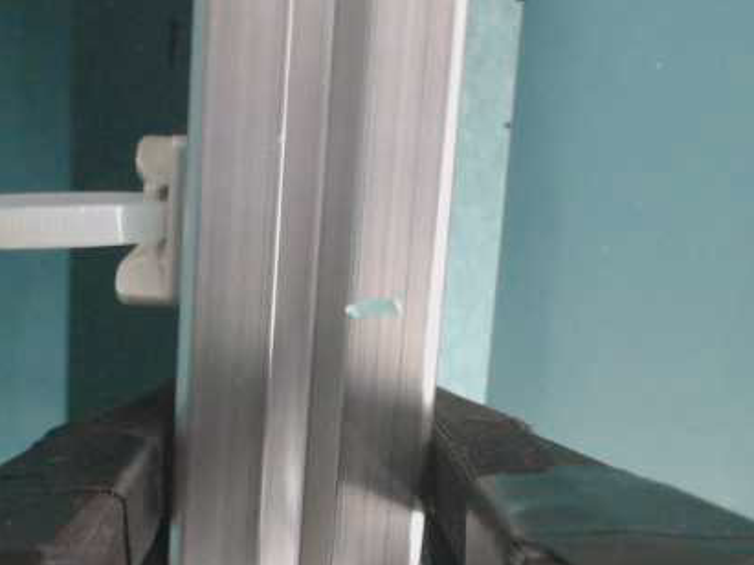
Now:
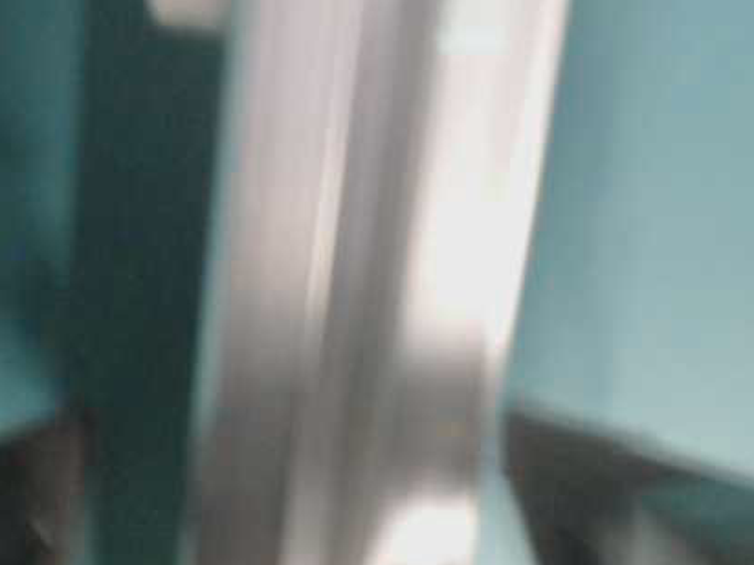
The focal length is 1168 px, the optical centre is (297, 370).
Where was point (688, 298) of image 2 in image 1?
[634, 413]
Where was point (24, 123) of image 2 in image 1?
[24, 287]
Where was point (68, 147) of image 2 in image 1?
[64, 306]
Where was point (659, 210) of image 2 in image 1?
[602, 336]
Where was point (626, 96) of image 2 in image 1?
[566, 237]
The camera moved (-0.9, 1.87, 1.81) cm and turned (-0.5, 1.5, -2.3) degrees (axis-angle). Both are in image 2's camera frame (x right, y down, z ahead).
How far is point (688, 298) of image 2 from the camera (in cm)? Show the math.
In image 1: (634, 413)
Lens distortion: small
Corrected for the turn = (634, 413) rotated by (0.5, -1.5, 2.3) degrees = (599, 415)
Disparity in y = 415 - 298 = 117 px
Pixels from centre = 415 - 370 = 45 px
Depth = (focal length · move down - pixels from centre · move ahead) / disparity = (1168 · 1.87 - 45 · 1.81) / 117 = (2184.16 - 81.45) / 117 = 2102.71 / 117 = 18.0 cm
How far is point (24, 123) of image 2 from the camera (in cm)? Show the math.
In image 1: (24, 287)
Lens distortion: small
Corrected for the turn = (24, 287) rotated by (0.5, -1.5, 2.3) degrees = (-5, 265)
Disparity in y = 265 - 123 = 142 px
Pixels from centre = 265 - 370 = -105 px
Depth = (focal length · move down - pixels from centre · move ahead) / disparity = (1168 · 1.87 - (-105) · 1.81) / 142 = (2184.16 - (-190.05)) / 142 = 2374.21 / 142 = 16.7 cm
